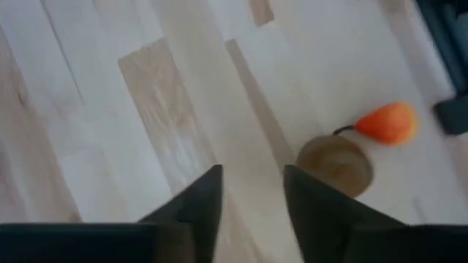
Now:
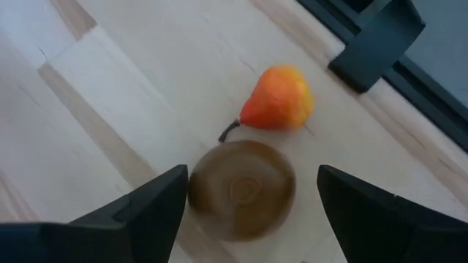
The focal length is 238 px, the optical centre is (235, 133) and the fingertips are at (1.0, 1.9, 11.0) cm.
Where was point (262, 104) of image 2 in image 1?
[376, 124]
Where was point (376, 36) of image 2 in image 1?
out of view
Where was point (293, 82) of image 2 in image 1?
[409, 119]
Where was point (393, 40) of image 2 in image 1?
out of view
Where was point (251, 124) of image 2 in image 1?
[361, 131]
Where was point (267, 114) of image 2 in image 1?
[376, 131]
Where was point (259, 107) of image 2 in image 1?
[374, 125]
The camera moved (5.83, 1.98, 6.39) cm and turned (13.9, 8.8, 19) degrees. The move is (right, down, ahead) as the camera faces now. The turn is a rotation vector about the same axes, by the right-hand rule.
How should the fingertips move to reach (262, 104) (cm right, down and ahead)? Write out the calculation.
Same point in image 1: (376, 124)
Lens distortion: small
With the camera's turn undone = (376, 124) rotated by (-13.9, -8.8, -19) degrees = (330, 143)
Shift in x = 330 - 262 = 68 px
Pixels from centre = 330 - 235 = 95 px
Depth = (focal length · move right - pixels from centre · move ahead) / shift = (238 · 5.83 - 95 · 6.39) / 68 = (1387.54 - 607.05) / 68 = 780.49 / 68 = 11.5 cm
Right of the camera = (x - centre x) · depth / focal length = (262 - 235) · 11.5 / 238 = 1.3 cm
Down from the camera = (y - centre y) · depth / focal length = (104 - 133) · 11.5 / 238 = -1.4 cm
From the fingertips = (right, down, depth) - fingertips = (1.3, -1.4, 11.5) - (1.0, 1.9, 11.0) = (0.3, -3.3, 0.5) cm
Would the fingertips close on that exact spot? no
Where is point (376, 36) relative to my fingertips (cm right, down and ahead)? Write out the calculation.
Same point in image 1: out of view, so can't triangulate
Estimated depth ≈ 12.8 cm
Right of the camera = (x - centre x) · depth / focal length = (376 - 235) · 12.8 / 238 = 7.6 cm
Down from the camera = (y - centre y) · depth / focal length = (36 - 133) · 12.8 / 238 = -5.2 cm
From the fingertips = (right, down, depth) - fingertips = (7.6, -5.2, 12.8) - (1.0, 1.9, 11.0) = (6.6, -7.1, 1.8) cm
Would the fingertips close on that exact spot? no
